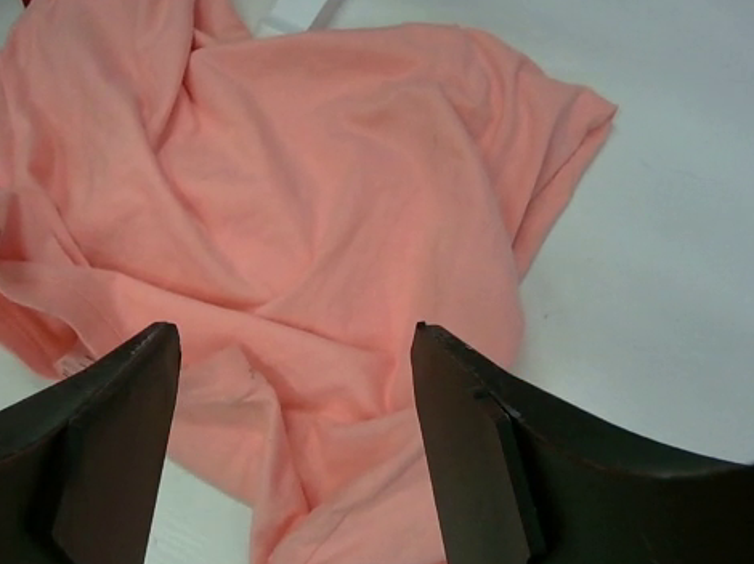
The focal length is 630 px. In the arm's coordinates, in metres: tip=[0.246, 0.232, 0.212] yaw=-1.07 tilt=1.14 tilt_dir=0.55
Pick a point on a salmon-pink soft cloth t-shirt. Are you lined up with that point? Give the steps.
Salmon-pink soft cloth t-shirt: at (295, 196)
Where the gripper would land, going straight down: (337, 391)
Gap right in the image ~ -0.021 m
Gap up in the image ~ 0.108 m
Image right, in the arm's axes = (cos(yaw), sin(yaw)) = (cos(-1.07), sin(-1.07)) = (0.480, -0.877)
Image up, in the arm's axes = (-sin(yaw), cos(yaw)) = (0.877, 0.480)
Move = gap right * image right + gap up * image up = -0.021 * (0.480, -0.877) + 0.108 * (0.877, 0.480) = (0.085, 0.070) m
Goal = tip + move = (0.246, 0.232) + (0.085, 0.070) = (0.331, 0.302) m
Distance to move = sqrt(0.085**2 + 0.070**2) = 0.110 m
Lined up (within 0.02 m)? 0.110 >= 0.02, so no
